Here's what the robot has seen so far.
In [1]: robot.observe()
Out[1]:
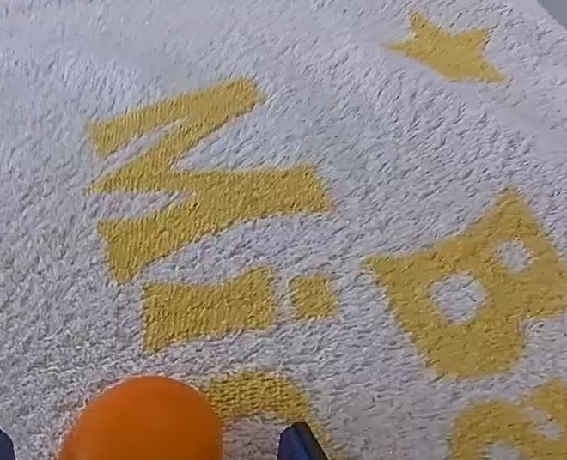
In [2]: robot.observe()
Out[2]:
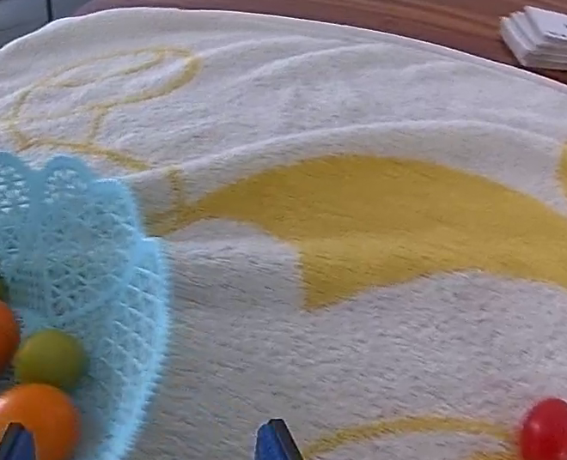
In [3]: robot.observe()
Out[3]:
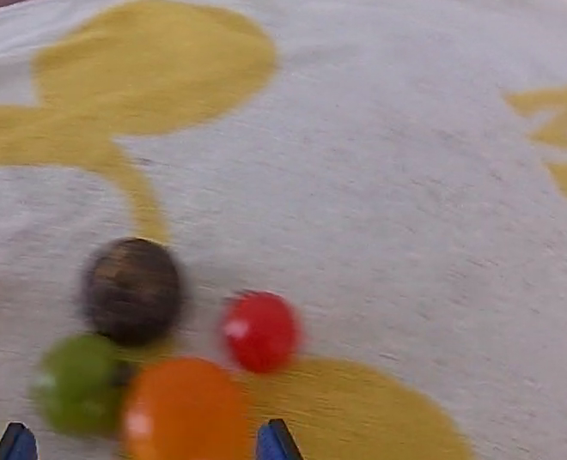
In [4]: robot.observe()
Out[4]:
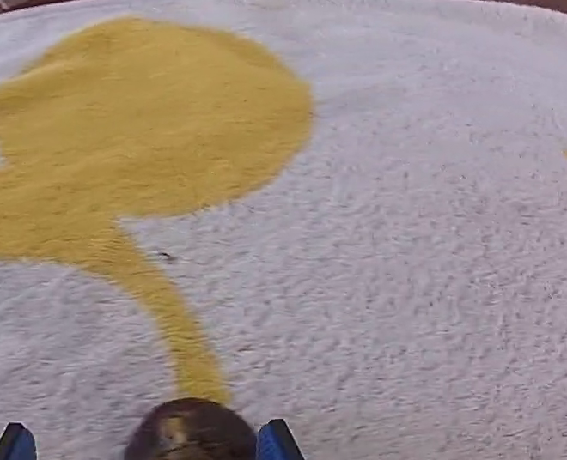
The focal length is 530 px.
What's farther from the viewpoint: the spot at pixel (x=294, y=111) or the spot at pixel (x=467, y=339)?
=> spot at pixel (x=294, y=111)
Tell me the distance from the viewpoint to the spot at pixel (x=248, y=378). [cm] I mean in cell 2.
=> 20.8
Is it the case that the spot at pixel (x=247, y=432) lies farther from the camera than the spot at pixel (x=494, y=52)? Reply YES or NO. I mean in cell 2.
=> NO
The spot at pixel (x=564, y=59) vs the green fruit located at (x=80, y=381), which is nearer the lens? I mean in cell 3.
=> green fruit located at (x=80, y=381)
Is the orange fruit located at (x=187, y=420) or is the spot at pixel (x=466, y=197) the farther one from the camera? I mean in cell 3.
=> spot at pixel (x=466, y=197)
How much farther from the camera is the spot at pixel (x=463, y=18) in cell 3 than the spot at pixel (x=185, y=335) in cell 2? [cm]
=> 9.3
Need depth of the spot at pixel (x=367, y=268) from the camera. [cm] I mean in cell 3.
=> 20.1
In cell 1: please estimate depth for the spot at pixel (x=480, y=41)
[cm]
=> 22.5
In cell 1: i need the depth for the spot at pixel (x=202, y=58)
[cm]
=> 21.6
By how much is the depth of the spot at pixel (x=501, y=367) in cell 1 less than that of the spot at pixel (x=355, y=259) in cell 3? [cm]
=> 6.6
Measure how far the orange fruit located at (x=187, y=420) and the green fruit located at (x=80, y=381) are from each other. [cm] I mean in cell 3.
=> 3.7
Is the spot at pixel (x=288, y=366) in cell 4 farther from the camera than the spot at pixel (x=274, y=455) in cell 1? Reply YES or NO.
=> YES
